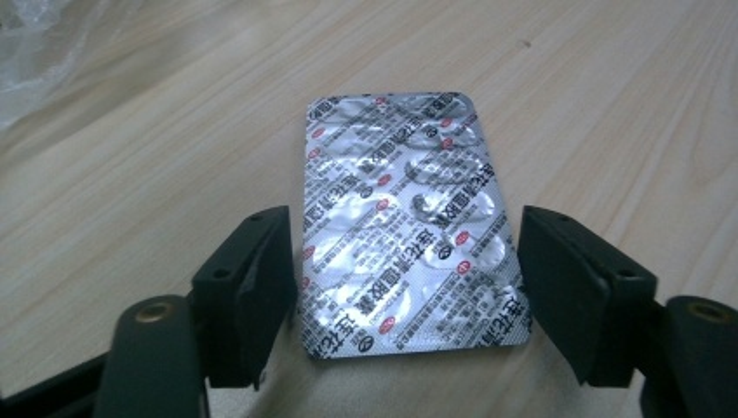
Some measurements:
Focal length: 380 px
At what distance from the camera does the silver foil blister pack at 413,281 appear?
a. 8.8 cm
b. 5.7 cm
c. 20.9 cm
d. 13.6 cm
a

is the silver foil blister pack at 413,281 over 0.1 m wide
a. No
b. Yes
a

